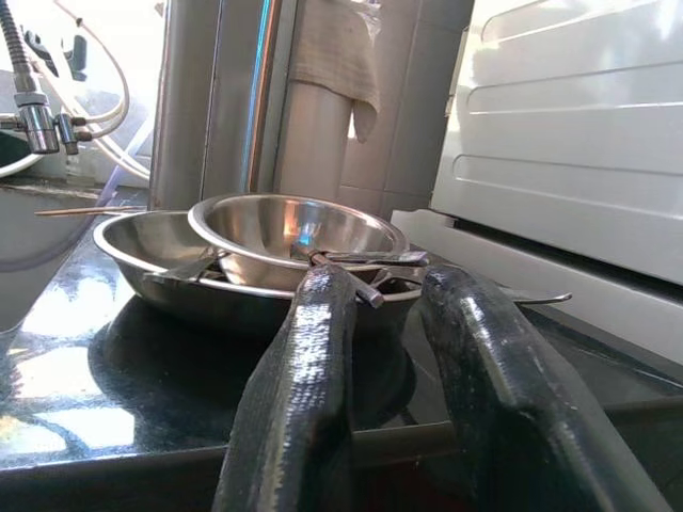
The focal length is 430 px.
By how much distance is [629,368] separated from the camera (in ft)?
0.86

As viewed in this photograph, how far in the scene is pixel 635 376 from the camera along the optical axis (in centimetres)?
25.5

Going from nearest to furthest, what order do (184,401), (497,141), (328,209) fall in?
(184,401) → (328,209) → (497,141)

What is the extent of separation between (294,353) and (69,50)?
0.64 meters

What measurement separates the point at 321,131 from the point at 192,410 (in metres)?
0.43

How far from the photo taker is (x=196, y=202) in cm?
36.6

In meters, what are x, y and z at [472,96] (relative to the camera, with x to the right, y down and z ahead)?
(0.172, -0.200, 0.548)

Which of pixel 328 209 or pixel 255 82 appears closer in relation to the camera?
pixel 328 209

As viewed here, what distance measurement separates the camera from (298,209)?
306 mm

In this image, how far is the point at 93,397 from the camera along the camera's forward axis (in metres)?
0.14

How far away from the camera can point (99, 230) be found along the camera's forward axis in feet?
0.67

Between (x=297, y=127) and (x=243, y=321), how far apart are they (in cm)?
37.3

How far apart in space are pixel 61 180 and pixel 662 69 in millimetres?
656

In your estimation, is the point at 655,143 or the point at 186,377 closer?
the point at 186,377

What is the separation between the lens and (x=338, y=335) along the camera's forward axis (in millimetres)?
68

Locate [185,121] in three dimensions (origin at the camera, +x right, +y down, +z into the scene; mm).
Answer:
(-133, -108, 354)

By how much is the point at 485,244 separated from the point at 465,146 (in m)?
0.14

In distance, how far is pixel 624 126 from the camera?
1.212 feet

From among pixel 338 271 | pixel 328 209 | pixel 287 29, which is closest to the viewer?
pixel 338 271

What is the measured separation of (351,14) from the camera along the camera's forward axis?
19.94 inches

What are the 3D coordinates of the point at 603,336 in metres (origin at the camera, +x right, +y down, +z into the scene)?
(0.197, 0.067, 0.312)

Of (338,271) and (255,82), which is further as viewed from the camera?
(255,82)

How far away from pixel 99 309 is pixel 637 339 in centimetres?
38.8
